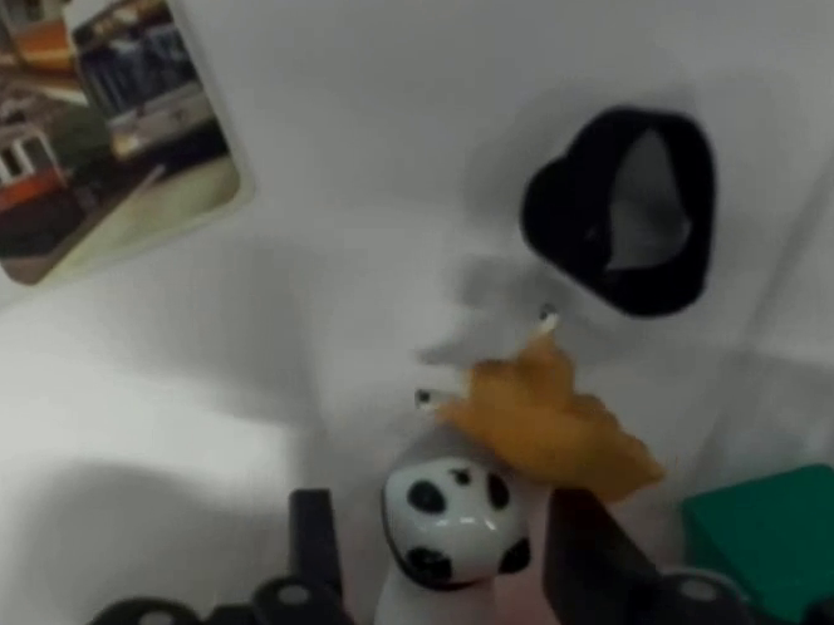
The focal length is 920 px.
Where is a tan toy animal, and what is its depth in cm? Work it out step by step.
Position in the image: (550, 424)
Edge pixels: (484, 361), (592, 493)
Apparent span = √((592 - 484)² + (493 - 361)²) = 171 px
Actual span ≈ 3.1 cm
Distance = focal length × actual span / apparent span = 920 × 3.1 / 171 = 16.7 cm
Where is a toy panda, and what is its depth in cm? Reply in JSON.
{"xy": [454, 526], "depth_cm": 15.8}
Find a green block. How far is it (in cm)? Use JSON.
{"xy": [801, 537], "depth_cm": 16.5}
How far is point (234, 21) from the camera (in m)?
0.133
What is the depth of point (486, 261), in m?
0.155
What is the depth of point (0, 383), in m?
0.161
